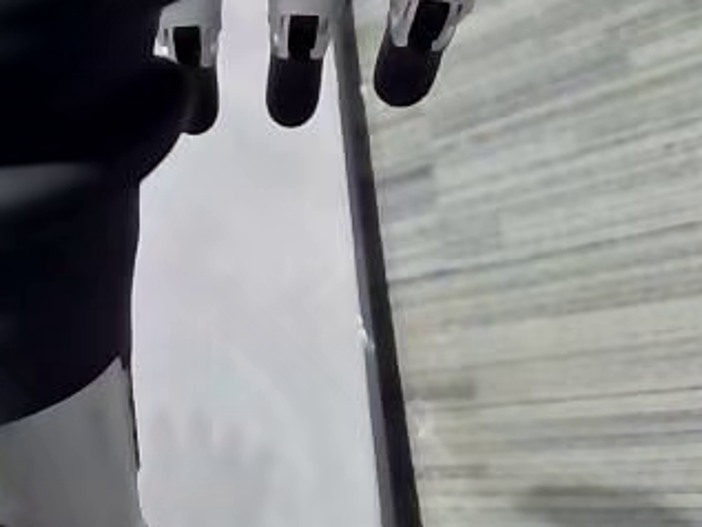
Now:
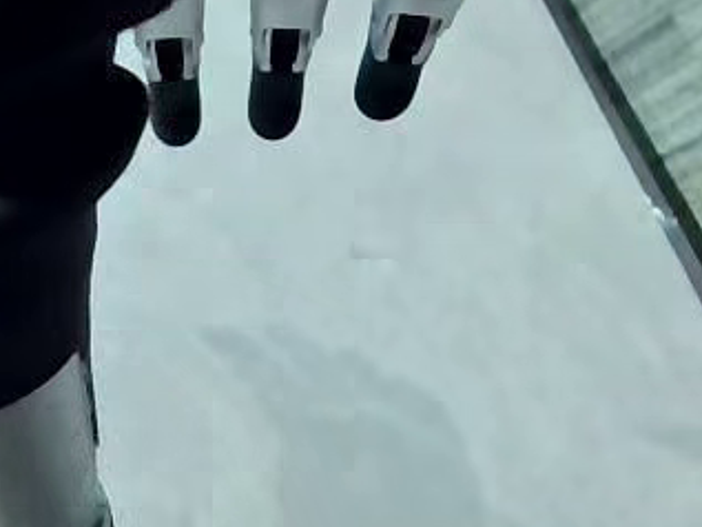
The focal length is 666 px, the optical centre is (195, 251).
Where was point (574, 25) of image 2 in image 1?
[360, 146]
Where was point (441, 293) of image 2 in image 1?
hidden
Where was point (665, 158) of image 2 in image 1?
[390, 285]
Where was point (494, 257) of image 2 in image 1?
[165, 363]
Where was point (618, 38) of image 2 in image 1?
[389, 169]
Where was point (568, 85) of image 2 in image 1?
[327, 201]
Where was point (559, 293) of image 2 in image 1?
[221, 403]
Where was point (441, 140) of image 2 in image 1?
[158, 241]
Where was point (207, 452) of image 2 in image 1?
out of view
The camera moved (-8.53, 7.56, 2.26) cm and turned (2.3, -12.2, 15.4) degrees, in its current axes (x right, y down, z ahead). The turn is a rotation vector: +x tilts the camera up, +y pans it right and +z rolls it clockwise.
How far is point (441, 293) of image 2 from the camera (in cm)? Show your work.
In image 1: hidden, so can't triangulate
Estimated depth ≈ 35.0 cm
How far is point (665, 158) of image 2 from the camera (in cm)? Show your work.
In image 1: (390, 285)
Lens distortion: small
Without the rotation = (390, 285) rotated by (-2.3, 12.2, -15.4) degrees = (562, 238)
Parallax in x = 562 − 665 = -103 px
Pixels from centre = 562 − 195 = 367 px
Depth = (focal length × move right − pixels from centre × move ahead) / parallax = (666 × (-8.53) − 367 × 2.26) / (-103) = (-5680.98 − 829.42) / (-103) = -6510.4 / (-103) = 63.2 cm
